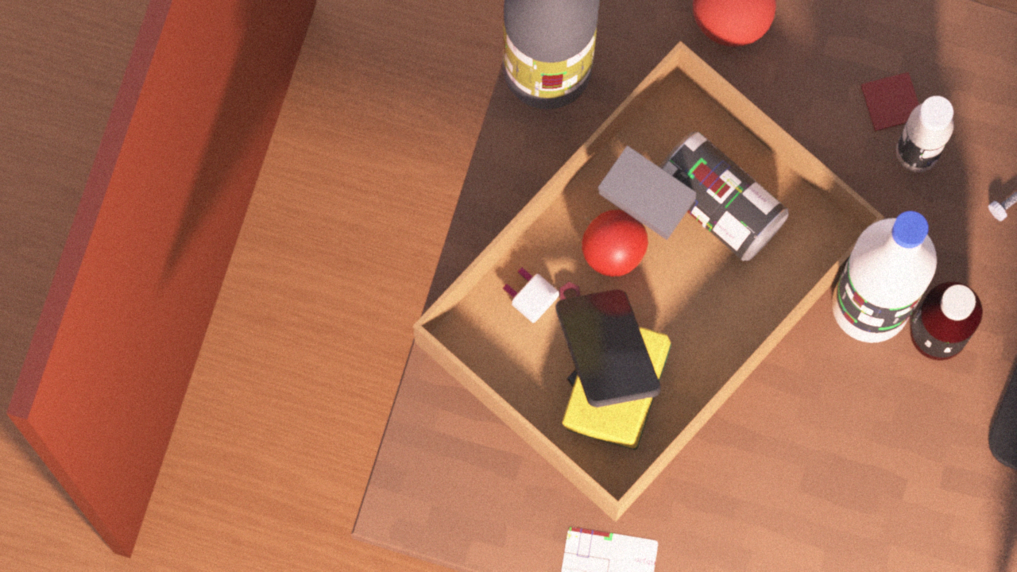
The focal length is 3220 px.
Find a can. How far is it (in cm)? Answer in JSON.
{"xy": [725, 196], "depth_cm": 307.5}
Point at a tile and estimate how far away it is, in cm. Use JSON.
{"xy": [890, 100], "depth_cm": 316.5}
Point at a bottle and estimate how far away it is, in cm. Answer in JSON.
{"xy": [946, 321], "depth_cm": 300.3}
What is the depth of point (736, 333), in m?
3.112
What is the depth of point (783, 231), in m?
3.135
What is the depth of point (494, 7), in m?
3.910
